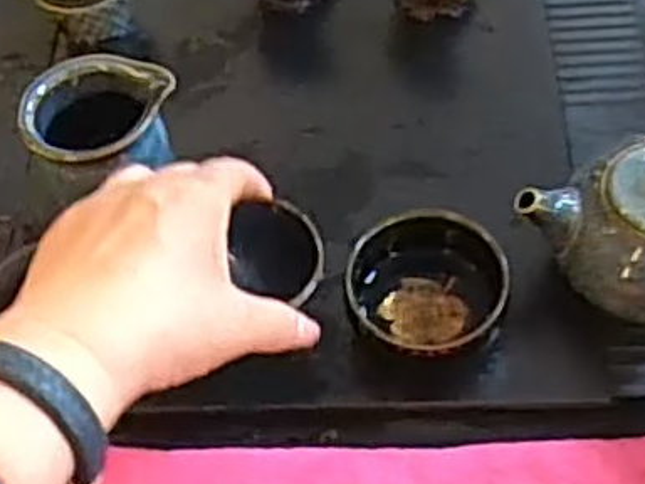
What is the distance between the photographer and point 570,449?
45.0 cm

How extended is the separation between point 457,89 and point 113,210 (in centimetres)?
29.8

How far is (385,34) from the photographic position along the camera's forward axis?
66.3 cm

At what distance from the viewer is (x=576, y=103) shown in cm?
59.1

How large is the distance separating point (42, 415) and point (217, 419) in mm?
189

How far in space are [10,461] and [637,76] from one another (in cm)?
42.3

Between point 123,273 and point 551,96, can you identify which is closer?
point 123,273

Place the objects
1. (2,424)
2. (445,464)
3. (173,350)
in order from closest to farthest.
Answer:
1. (2,424)
2. (173,350)
3. (445,464)

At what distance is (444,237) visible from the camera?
48.9cm

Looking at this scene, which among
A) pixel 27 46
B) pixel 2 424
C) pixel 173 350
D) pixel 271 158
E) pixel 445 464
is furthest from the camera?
pixel 27 46

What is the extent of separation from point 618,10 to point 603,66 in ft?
0.162

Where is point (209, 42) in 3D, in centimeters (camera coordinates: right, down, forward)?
(-6.9, -12.1, 63.9)

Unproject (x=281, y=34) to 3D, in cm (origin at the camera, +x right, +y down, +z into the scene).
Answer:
(-2.7, -13.4, 67.9)

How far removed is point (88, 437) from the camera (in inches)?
12.96

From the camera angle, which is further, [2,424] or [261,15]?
[261,15]

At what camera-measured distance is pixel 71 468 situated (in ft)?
1.084

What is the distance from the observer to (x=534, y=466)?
44.7 centimetres

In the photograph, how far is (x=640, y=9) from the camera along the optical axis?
24.88 inches

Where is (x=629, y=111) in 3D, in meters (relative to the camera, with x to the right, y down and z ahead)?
(0.170, -0.072, 0.585)

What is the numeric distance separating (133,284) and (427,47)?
0.343 metres

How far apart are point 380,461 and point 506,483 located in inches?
2.12

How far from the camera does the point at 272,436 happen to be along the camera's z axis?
1.675 feet
